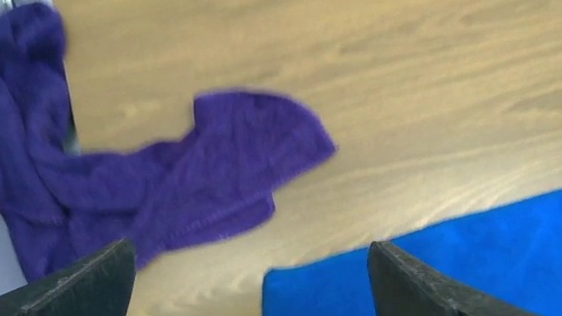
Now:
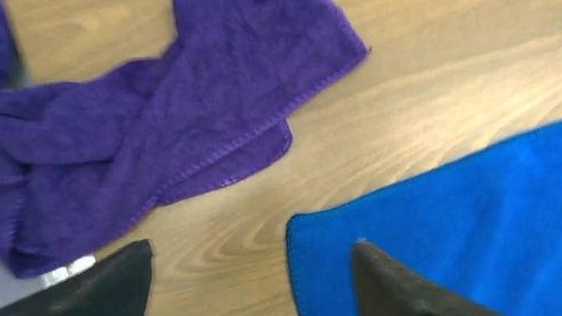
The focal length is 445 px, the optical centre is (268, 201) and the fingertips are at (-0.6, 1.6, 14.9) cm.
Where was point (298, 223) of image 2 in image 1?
[273, 276]
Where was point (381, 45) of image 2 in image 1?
[347, 145]
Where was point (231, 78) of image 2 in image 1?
[233, 159]
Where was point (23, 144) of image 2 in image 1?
[72, 193]
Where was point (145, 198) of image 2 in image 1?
[156, 243]
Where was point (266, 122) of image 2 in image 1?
[256, 195]
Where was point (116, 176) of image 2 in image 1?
[137, 224]
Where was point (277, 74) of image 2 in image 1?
[267, 159]
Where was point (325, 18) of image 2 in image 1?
[307, 122]
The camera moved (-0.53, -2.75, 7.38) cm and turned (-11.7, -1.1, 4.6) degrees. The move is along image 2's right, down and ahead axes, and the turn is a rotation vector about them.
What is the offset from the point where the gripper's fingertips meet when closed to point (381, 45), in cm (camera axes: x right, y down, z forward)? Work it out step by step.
In image 1: (347, 145)
Lens distortion: small
Without the rotation = (347, 145) rotated by (11.7, 1.1, -4.6) degrees = (351, 42)
Parallax in x = 351 - 381 = -30 px
Pixels from centre = 351 - 268 = 83 px
Depth = (focal length * move right - pixels from centre * move ahead) / parallax = (445 * (-0.53) - 83 * 7.38) / (-30) = (-235.85 - 612.54) / (-30) = -848.39 / (-30) = 28.3 cm
Right of the camera = (x - centre x) * depth / focal length = (381 - 268) * 28.3 / 445 = 7.2 cm
Down from the camera = (y - centre y) * depth / focal length = (45 - 201) * 28.3 / 445 = -9.9 cm
Offset = (right, down, depth) - fingertips = (7.2, -9.9, 28.3) - (-0.6, 1.6, 14.9) = (7.8, -11.5, 13.4) cm
Between the fingers? no
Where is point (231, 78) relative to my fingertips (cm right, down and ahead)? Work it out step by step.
In image 1: (233, 159)
Lens distortion: small, but the shift is too small to rely on once the turn is undone
Depth ≈ 25.4 cm
Right of the camera = (x - centre x) * depth / focal length = (231 - 268) * 25.4 / 445 = -2.1 cm
Down from the camera = (y - centre y) * depth / focal length = (78 - 201) * 25.4 / 445 = -7.0 cm
Offset = (right, down, depth) - fingertips = (-2.1, -7.0, 25.4) - (-0.6, 1.6, 14.9) = (-1.5, -8.6, 10.5) cm
Between the fingers? no
